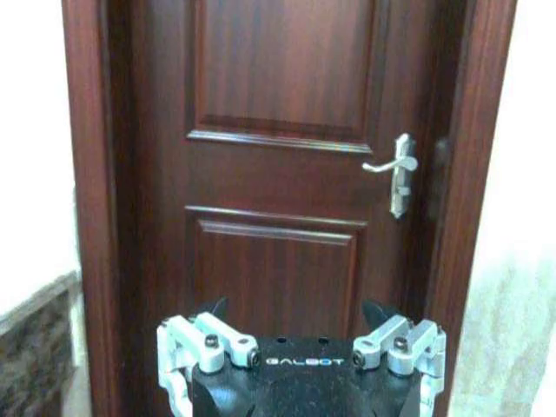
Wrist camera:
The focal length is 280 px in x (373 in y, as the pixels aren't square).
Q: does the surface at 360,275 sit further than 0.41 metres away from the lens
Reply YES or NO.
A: YES.
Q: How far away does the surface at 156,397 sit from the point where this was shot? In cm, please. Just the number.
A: 83
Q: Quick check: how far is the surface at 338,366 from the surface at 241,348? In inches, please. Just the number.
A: 2
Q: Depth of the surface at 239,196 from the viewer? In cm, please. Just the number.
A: 72
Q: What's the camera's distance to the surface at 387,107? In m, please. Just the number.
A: 0.67
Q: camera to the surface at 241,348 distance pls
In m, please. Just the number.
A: 0.14
